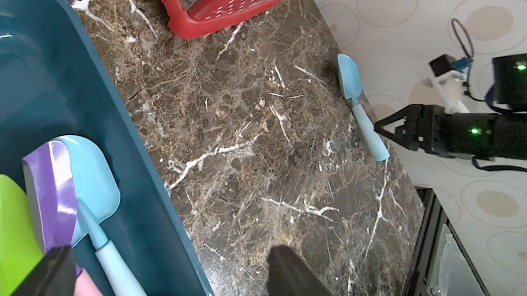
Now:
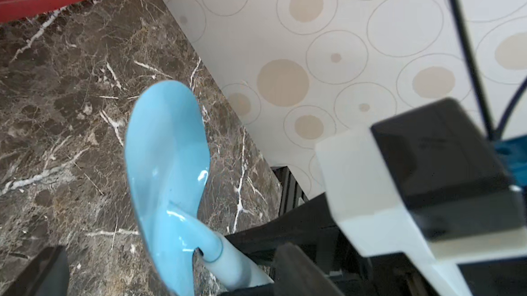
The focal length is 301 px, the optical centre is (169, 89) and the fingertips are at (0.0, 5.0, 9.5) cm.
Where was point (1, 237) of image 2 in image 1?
[214, 183]
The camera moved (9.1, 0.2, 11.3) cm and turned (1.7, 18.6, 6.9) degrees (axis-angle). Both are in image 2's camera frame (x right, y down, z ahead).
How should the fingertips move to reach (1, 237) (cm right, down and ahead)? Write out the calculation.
Same point in image 1: (214, 183)
Lens distortion: small
Without the rotation = (214, 183) rotated by (-1.7, -18.6, -6.9) degrees = (127, 193)
Shift in x = 127 − 1 = 126 px
Pixels from centre = 127 − 169 = -42 px
Depth = (focal length × move right − pixels from centre × move ahead) / shift = (301 × 9.1 − (-42) × 11.3) / 126 = (2739.1 − (-474.6)) / 126 = 3213.7 / 126 = 25.5 cm
Right of the camera ≈ -14.2 cm
Down from the camera ≈ 11.7 cm
Offset = (right, down, depth) − fingertips = (-14.2, 11.7, 25.5) − (0.0, 5.0, 9.5) = (-14.2, 6.7, 16.0) cm
Between the fingers? no
